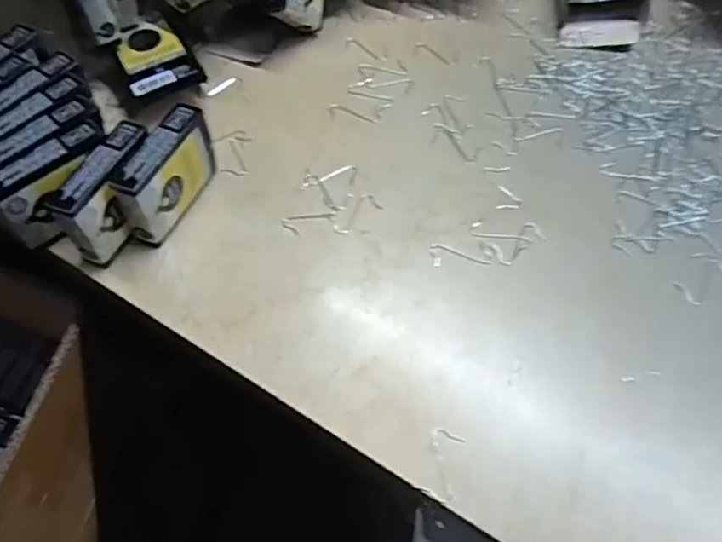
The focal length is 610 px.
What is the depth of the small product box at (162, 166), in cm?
38.1
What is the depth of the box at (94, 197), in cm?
37.3
